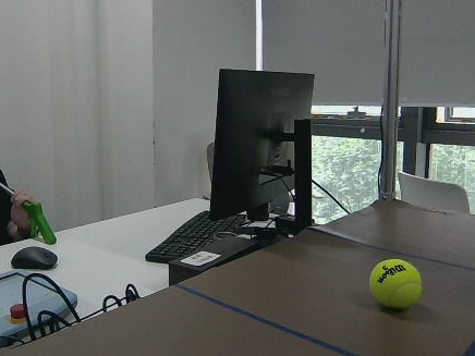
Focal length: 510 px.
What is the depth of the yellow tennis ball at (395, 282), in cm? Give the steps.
Physical size ≈ 6.5 cm
Opposite edges: (395, 259), (395, 307)
Size in pixels = 307 − 259 = 48 px
Distance from the camera = focal length × physical size / size in pixels = 510 × 6.5 / 48 = 69.1 cm
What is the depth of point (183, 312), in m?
0.71
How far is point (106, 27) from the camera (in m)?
2.59
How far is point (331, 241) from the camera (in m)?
1.01
